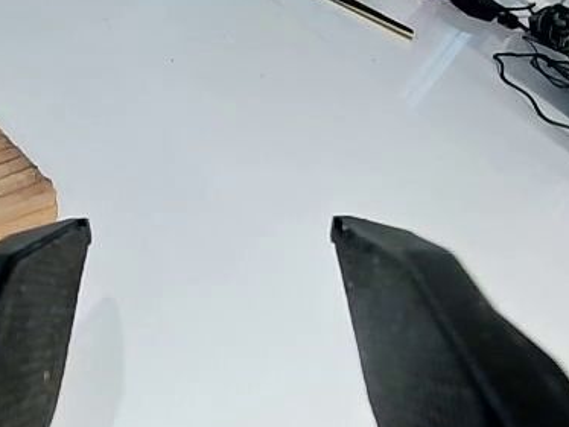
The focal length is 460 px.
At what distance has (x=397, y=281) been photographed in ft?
0.247

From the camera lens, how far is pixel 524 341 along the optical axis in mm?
64

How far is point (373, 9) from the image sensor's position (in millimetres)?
626

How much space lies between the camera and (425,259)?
76mm

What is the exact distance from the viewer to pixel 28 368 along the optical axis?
0.069m

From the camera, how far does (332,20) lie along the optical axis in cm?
53.9

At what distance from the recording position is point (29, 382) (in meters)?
0.069

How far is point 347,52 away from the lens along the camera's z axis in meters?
0.490

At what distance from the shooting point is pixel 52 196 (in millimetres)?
154
